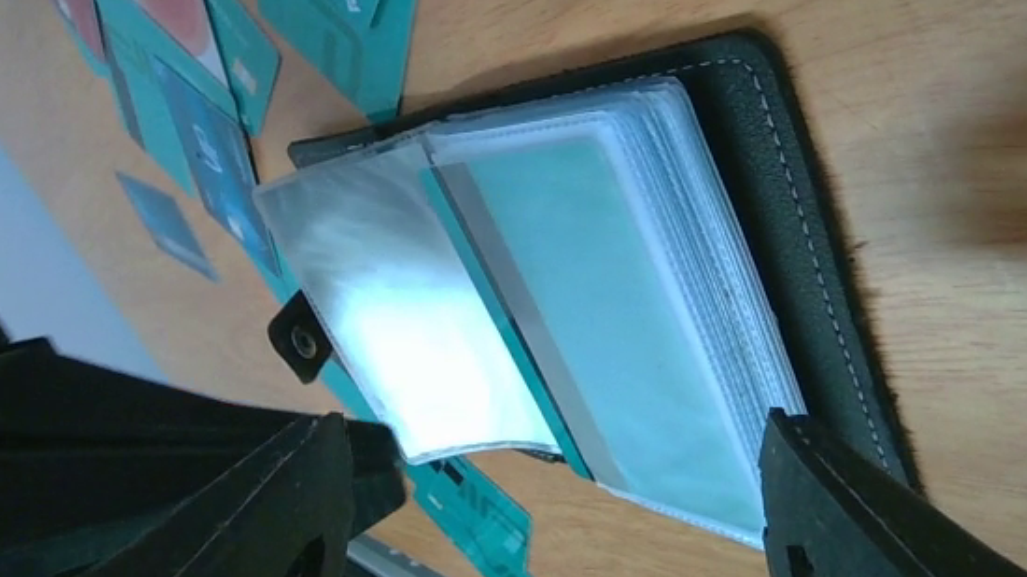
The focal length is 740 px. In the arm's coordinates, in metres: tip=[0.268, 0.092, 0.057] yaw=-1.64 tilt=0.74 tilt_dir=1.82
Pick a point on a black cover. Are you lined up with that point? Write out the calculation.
Black cover: pixel (732, 75)
Going straight down, the gripper lands at: (709, 297)
Error right in the picture ≈ -0.006 m (as if seen from straight overhead; perspective puts the point's pixel right of the landing spot)
Error up in the picture ≈ 0.035 m
Picture right, in the arm's axes = (cos(yaw), sin(yaw)) = (cos(-1.64), sin(-1.64)) = (-0.069, -0.998)
Picture up, in the arm's axes = (-sin(yaw), cos(yaw)) = (0.998, -0.069)
Move = error right × picture right + error up × picture up = -0.006 × (-0.069, -0.998) + 0.035 × (0.998, -0.069) = (0.035, 0.004) m
New position = tip + move = (0.268, 0.092) + (0.035, 0.004) = (0.303, 0.096) m
Length of the move = √(0.035² + 0.004²) = 0.035 m
Lined up (within 0.02 m)? 0.035 ≥ 0.02, so no
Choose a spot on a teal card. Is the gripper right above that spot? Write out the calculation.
Teal card: pixel (305, 2)
Going straight down, the gripper lands at: (709, 297)
Error right in the picture ≈ -0.120 m
Error up in the picture ≈ 0.013 m
Picture right, in the arm's axes = (cos(yaw), sin(yaw)) = (cos(-1.64), sin(-1.64)) = (-0.069, -0.998)
Picture up, in the arm's axes = (-sin(yaw), cos(yaw)) = (0.998, -0.069)
Move = error right × picture right + error up × picture up = -0.120 × (-0.069, -0.998) + 0.013 × (0.998, -0.069) = (0.021, 0.119) m
New position = tip + move = (0.268, 0.092) + (0.021, 0.119) = (0.289, 0.211) m
Length of the move = √(0.021² + 0.119²) = 0.121 m
Lined up (within 0.02 m)? 0.121 ≥ 0.02, so no
